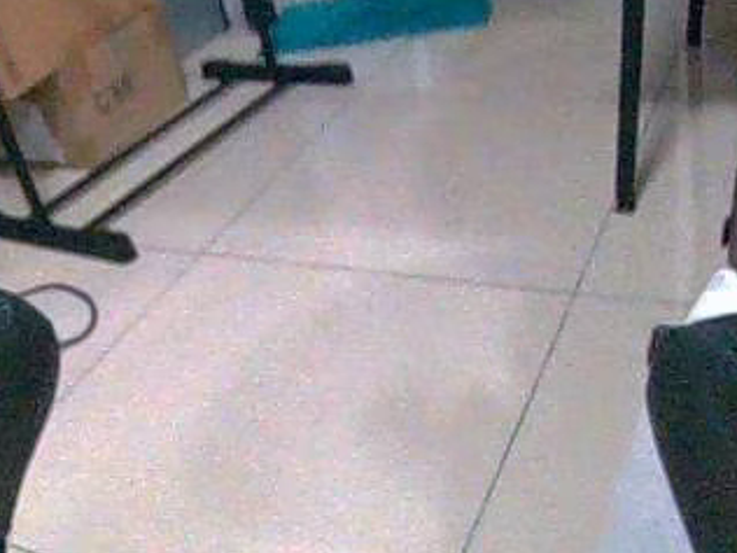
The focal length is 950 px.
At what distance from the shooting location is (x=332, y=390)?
41.48 inches

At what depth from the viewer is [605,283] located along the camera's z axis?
1137 mm

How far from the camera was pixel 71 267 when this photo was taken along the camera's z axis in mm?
1363

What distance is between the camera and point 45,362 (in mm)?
92

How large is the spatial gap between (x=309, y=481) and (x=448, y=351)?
230 mm

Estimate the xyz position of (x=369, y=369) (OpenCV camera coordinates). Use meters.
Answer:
(0.000, 0.104, 1.075)

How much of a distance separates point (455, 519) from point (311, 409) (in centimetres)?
21.6

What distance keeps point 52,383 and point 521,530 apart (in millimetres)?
823

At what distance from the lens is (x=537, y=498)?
898mm

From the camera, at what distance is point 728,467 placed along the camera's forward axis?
0.088 meters

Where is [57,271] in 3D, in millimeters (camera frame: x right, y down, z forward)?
(-453, -7, 1357)

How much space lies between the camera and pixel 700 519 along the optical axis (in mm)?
93

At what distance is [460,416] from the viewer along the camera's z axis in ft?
3.262

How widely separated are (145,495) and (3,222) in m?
0.672

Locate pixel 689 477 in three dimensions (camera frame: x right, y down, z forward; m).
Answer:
(0.031, 0.019, 0.096)

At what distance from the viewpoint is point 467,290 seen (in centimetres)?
116.6

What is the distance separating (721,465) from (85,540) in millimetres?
930
